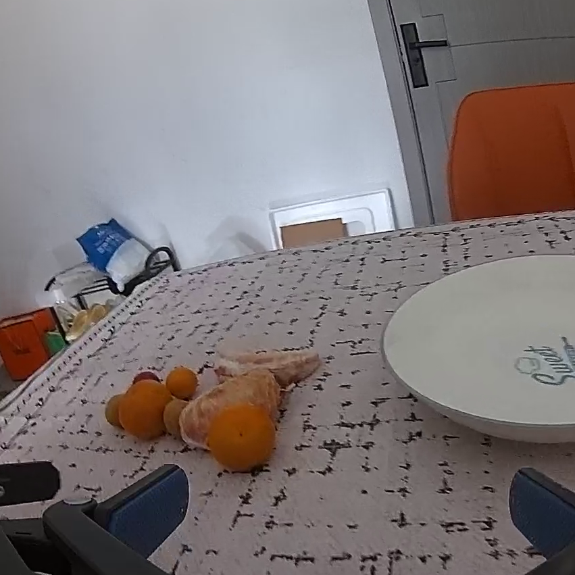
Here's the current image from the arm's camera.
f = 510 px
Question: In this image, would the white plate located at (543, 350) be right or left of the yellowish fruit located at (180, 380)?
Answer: right

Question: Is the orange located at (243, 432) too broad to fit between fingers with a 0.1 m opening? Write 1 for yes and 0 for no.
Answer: 0

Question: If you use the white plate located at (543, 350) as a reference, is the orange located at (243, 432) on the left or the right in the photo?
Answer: left

